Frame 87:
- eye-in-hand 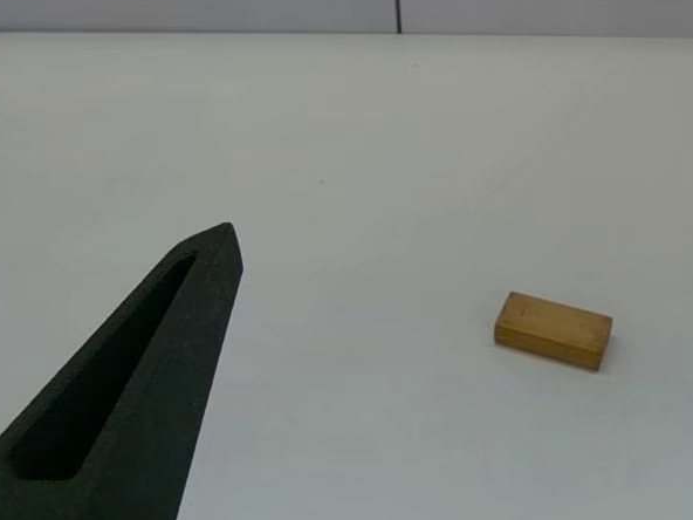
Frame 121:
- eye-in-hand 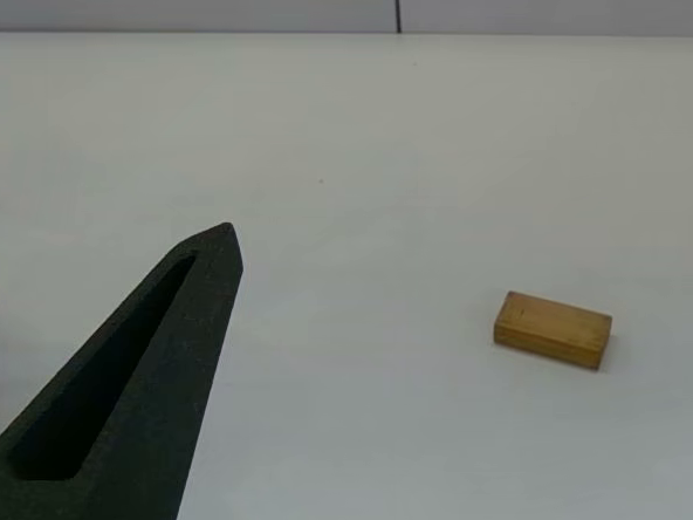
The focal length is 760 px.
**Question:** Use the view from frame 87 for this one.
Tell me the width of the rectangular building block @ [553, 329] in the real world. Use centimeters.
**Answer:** 2.8

